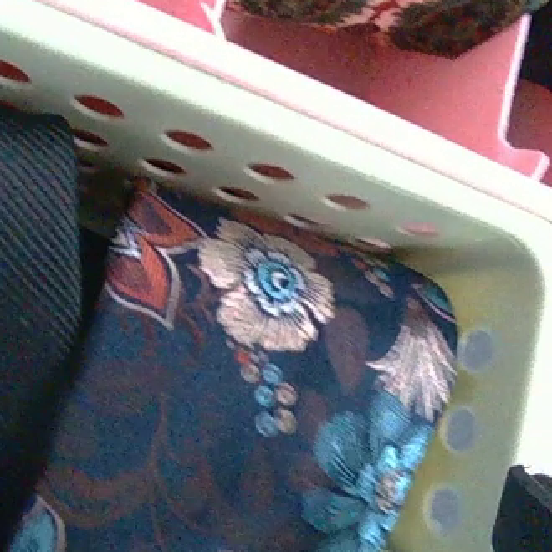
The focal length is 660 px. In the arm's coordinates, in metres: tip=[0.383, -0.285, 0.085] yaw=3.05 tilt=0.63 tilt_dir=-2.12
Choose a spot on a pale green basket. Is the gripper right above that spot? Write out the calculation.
Pale green basket: pixel (188, 92)
Spot straight below the gripper: (217, 501)
Error right in the image ≈ -0.008 m
Error up in the image ≈ 0.058 m
Image right, in the arm's axes = (cos(yaw), sin(yaw)) = (cos(3.05), sin(3.05)) = (-0.996, 0.091)
Image up, in the arm's axes = (-sin(yaw), cos(yaw)) = (-0.091, -0.996)
Move = error right · image right + error up · image up = -0.008 · (-0.996, 0.091) + 0.058 · (-0.091, -0.996) = (0.003, -0.058) m
Target = tip + move = (0.383, -0.285) + (0.003, -0.058) = (0.386, -0.343) m
Distance to move = √(0.003² + (-0.058)²) = 0.058 m
Lined up (within 0.02 m)? 0.058 ≥ 0.02, so no
